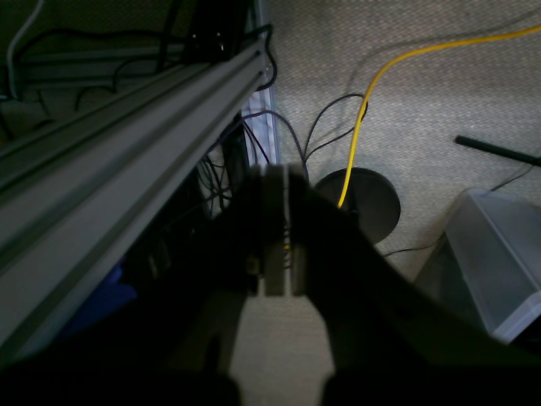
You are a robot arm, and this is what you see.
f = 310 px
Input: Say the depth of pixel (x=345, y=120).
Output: 657 mm.
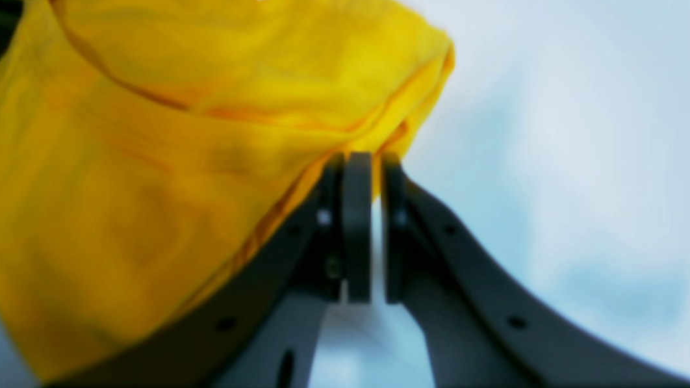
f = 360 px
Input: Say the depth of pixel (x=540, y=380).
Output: 45 mm.
